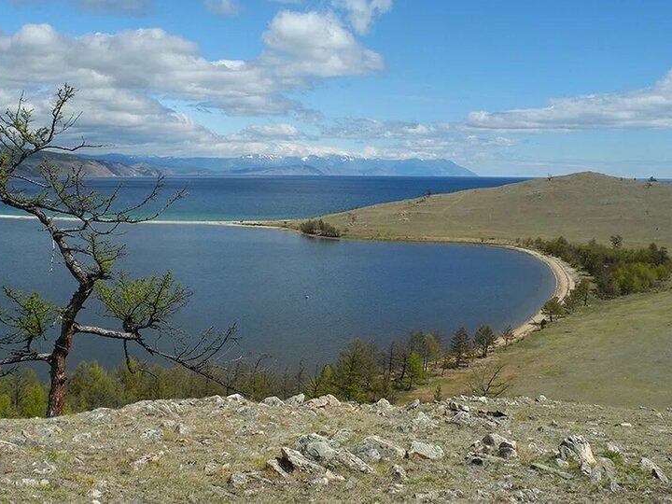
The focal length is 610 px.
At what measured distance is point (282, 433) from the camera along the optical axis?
459 inches

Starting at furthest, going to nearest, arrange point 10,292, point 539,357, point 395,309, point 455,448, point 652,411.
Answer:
point 395,309, point 539,357, point 652,411, point 10,292, point 455,448

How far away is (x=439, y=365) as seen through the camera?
5507 centimetres

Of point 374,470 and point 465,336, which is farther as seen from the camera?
point 465,336

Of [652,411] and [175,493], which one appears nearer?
[175,493]

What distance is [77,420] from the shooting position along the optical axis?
39.4ft

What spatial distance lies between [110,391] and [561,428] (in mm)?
30346

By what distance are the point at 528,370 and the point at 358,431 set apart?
40.0 metres

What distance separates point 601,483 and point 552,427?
3.51 metres

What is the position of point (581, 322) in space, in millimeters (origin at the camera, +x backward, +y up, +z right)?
(-67515, -7524, 25948)

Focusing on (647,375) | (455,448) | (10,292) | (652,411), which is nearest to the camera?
(455,448)

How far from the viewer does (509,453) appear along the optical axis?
35.1 ft

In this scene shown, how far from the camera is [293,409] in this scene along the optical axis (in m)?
14.0

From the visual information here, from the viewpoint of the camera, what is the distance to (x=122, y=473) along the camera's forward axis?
29.8 feet

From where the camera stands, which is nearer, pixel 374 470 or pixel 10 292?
pixel 374 470

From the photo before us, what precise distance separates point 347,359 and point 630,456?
30682 millimetres

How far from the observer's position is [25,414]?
33.7 meters

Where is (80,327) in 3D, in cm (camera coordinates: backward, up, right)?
(-1333, -170, -574)

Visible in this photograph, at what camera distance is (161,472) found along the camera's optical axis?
921cm

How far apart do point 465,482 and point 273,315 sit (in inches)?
2160

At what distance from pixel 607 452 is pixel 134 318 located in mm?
10009

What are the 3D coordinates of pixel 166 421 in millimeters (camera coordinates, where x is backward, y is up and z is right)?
(-11978, -3389, -3386)

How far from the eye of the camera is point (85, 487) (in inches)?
329
